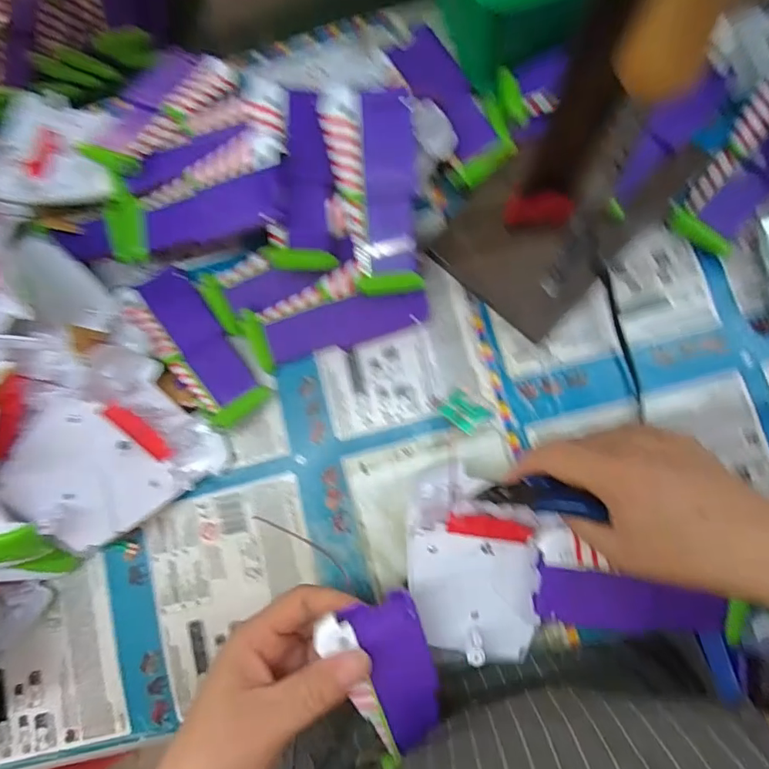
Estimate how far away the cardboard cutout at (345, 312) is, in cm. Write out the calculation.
Opposite edges: (244, 340), (423, 280)
Real span ≈ 12.5 cm
Span in pixels = √((423 - 244)² + (340 - 280)²) = 189 px
Focal length ≈ 490 px
Distance = focal length × real span / span in pixels = 490 × 12.5 / 189 = 32.4 cm
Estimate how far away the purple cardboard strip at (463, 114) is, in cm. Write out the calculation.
Opposite edges: (414, 31), (493, 170)
Real span ≈ 10.7 cm
Span in pixels = √((493 - 414)² + (170 - 31)²) = 160 px
Distance = focal length × real span / span in pixels = 490 × 10.7 / 160 = 32.8 cm
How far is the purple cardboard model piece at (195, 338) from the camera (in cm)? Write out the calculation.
Opposite edges: (144, 282), (246, 417)
Real span ≈ 11.3 cm
Span in pixels = √((246 - 144)² + (417 - 282)²) = 169 px
Distance = focal length × real span / span in pixels = 490 × 11.3 / 169 = 32.8 cm
